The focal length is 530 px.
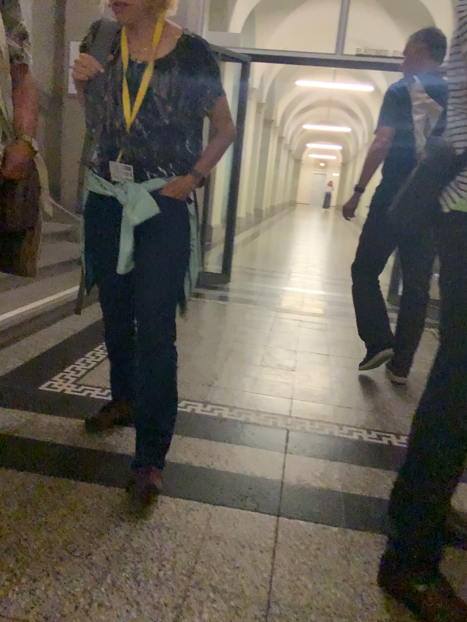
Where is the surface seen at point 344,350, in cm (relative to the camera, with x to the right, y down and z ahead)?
(71, 25, 338)

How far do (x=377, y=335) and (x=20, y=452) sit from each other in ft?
6.02

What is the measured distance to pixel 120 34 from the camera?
1.61m

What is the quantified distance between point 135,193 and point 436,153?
853 millimetres

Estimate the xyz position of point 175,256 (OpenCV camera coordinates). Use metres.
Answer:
(-0.19, -0.18, 1.69)

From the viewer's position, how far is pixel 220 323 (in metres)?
3.74

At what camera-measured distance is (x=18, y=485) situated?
163 centimetres

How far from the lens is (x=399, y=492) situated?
1318 millimetres

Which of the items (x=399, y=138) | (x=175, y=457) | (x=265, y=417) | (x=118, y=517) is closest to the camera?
(x=118, y=517)

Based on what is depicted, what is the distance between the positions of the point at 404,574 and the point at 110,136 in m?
1.49

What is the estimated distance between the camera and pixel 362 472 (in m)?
1.91

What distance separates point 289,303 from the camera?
4.55 m

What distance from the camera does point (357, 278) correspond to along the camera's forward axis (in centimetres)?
290

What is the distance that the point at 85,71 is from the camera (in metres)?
1.66

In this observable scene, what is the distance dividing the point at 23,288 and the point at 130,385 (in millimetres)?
1693

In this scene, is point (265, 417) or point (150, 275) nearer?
point (150, 275)

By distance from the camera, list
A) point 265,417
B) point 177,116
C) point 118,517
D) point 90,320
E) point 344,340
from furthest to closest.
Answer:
point 344,340 > point 90,320 > point 265,417 > point 177,116 > point 118,517

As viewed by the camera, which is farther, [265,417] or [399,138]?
[399,138]

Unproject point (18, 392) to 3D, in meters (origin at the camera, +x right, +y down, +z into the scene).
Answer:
(-0.93, 0.35, 2.29)

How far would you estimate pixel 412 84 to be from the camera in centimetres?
241

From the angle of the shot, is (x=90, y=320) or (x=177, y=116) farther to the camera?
(x=90, y=320)

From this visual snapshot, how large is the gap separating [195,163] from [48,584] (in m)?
1.27

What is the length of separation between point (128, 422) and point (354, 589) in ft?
3.48
